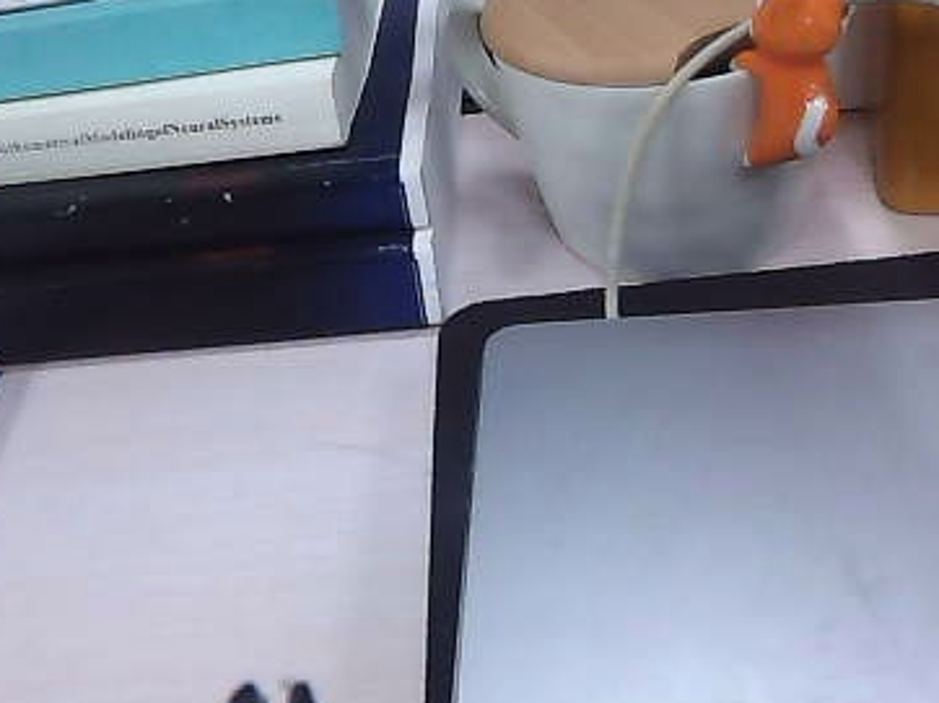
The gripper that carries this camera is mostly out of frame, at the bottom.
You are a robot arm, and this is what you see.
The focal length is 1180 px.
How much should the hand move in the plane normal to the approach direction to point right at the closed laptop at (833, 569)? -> Right 92 millimetres / down 92 millimetres.
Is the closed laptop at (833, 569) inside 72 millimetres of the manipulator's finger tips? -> Nope.
